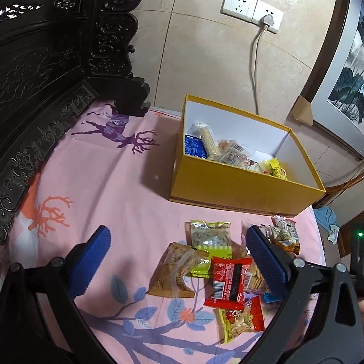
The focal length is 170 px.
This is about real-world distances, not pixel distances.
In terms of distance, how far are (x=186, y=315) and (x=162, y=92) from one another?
1.900ft

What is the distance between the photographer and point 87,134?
387mm

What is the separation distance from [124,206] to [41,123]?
24.7 centimetres

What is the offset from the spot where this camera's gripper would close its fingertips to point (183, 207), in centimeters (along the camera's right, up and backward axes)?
(0.7, -1.6, -19.5)

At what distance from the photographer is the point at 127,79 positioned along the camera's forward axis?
1.278 ft

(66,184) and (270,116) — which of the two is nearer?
(66,184)

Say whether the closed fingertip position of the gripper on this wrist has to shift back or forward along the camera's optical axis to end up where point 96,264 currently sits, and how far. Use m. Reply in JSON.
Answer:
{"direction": "back", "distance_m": 0.046}

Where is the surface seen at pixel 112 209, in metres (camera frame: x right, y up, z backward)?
(-0.123, -0.049, -0.287)

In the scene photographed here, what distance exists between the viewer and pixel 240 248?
27.8 centimetres

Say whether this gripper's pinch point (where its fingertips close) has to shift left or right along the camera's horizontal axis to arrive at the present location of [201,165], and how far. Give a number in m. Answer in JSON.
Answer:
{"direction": "right", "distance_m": 0.032}

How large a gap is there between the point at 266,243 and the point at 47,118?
0.408 metres

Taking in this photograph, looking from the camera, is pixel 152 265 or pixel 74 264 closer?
pixel 74 264

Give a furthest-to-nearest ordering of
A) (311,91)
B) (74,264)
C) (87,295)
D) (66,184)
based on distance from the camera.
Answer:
(311,91)
(66,184)
(87,295)
(74,264)

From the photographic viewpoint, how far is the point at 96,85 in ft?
1.297

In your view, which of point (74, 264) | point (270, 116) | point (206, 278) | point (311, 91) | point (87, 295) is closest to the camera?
point (74, 264)

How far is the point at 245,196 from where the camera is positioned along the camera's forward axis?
0.977 feet

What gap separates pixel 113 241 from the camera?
9.98 inches

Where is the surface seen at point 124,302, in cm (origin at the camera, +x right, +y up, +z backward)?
(-8.3, -17.9, -19.9)

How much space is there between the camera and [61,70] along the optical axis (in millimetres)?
259

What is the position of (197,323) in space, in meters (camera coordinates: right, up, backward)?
(0.026, -0.218, -0.198)

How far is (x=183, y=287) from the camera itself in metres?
0.202

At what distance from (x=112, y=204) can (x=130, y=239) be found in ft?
0.239

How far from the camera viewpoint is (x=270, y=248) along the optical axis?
3.23 inches

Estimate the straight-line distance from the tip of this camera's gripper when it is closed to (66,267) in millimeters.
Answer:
87

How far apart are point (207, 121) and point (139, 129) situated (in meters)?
0.183

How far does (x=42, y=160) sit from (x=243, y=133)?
489 millimetres

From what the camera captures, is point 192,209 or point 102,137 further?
point 102,137
